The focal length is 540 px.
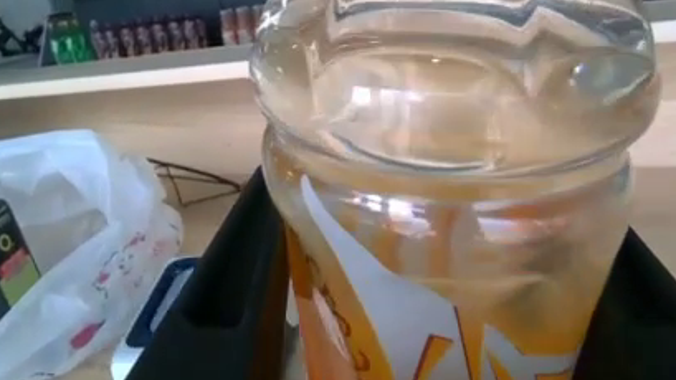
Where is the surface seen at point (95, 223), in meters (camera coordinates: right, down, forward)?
(-0.271, 0.038, 0.619)

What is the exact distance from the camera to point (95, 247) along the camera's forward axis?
1.499ft

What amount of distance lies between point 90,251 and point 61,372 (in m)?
0.09

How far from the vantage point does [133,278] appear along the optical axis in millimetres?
471

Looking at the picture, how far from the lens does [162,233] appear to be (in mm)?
540

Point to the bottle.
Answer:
(453, 218)

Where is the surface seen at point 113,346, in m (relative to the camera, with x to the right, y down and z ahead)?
(-0.178, 0.124, 0.440)

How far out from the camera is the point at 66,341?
0.42 meters

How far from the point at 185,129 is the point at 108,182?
215mm

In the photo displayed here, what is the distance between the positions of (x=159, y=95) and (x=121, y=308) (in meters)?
0.37

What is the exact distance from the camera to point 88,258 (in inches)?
17.74

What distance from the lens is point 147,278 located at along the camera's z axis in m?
0.48

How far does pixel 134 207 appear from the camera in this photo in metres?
0.51

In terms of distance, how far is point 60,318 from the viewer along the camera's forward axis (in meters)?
0.42
